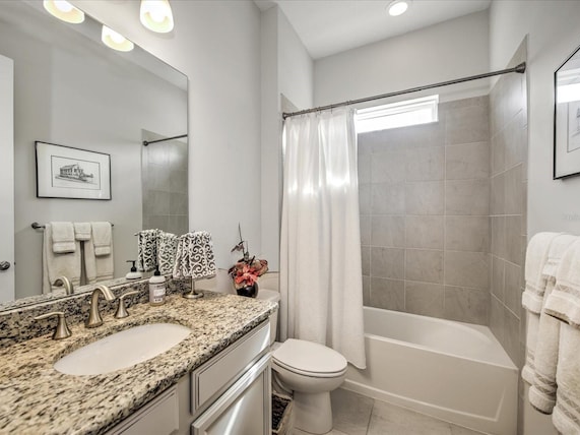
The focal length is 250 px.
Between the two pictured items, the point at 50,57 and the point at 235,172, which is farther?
the point at 235,172

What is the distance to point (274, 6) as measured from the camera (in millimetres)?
1999

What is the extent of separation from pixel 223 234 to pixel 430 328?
1951mm

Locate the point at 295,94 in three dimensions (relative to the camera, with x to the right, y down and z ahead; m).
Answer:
(0.03, -1.13, 2.33)

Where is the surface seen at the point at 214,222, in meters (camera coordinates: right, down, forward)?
(-0.49, 0.03, 1.60)

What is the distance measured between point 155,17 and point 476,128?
2.42m

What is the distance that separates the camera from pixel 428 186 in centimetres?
235

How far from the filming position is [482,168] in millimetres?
2173

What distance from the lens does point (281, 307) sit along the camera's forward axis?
2038 mm

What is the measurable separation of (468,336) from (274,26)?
2.87 meters

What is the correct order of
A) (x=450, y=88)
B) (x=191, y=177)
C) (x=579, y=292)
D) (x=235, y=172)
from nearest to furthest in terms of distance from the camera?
1. (x=579, y=292)
2. (x=191, y=177)
3. (x=235, y=172)
4. (x=450, y=88)

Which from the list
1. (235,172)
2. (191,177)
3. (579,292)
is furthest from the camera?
(235,172)

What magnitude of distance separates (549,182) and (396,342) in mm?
1268

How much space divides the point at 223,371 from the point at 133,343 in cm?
37

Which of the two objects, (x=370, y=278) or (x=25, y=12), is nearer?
(x=25, y=12)

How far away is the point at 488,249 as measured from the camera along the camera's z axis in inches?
85.3

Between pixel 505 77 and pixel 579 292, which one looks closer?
pixel 579 292

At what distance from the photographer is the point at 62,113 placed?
878 mm

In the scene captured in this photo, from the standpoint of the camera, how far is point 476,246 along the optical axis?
2201 millimetres

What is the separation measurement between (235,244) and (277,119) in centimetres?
104

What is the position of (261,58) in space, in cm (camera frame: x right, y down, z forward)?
(-24, -131, 206)

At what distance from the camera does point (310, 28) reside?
226 cm

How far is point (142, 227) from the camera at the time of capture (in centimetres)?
117
